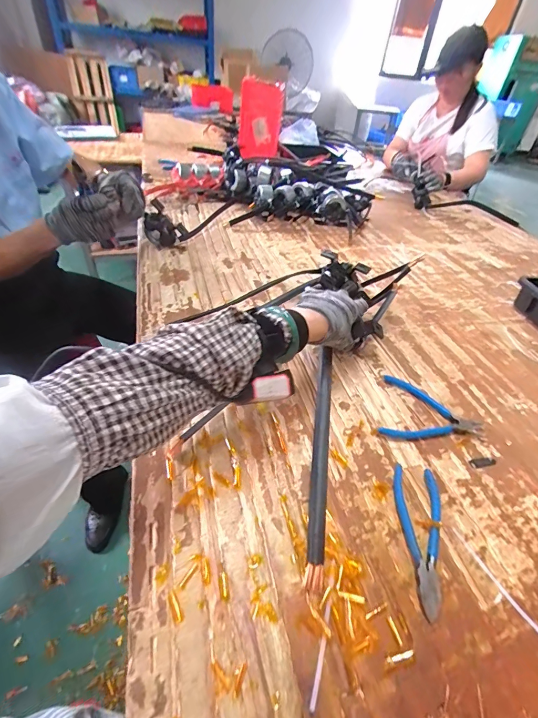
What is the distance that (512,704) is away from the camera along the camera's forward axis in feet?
0.89

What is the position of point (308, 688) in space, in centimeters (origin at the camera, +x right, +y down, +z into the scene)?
(3.2, 26.2, 27.1)

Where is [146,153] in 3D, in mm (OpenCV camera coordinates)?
(-475, -797, 1322)

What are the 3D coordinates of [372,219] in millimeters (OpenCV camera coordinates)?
(321, -432, 1060)

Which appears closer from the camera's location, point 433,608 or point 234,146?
point 433,608

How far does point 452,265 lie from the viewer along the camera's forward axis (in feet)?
2.84

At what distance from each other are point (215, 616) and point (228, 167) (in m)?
1.07

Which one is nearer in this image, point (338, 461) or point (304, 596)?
point (304, 596)

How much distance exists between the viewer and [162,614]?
0.977 ft

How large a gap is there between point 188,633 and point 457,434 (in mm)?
394

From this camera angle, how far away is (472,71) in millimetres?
1301

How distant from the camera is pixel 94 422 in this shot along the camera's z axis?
8.81 inches

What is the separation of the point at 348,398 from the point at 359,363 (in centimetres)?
8.6

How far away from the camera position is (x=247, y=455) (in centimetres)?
42.2

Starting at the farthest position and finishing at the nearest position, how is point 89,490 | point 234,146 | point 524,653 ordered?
point 234,146, point 89,490, point 524,653

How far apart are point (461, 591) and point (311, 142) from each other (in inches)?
68.21

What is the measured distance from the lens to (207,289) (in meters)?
0.70

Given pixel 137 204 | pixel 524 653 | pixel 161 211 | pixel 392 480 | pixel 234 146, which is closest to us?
pixel 524 653

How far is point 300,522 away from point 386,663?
13.0 centimetres

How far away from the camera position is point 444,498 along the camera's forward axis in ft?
1.31

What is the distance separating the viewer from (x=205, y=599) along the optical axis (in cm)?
30.9

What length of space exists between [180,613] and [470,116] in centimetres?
181.3

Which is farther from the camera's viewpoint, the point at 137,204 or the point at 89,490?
the point at 89,490
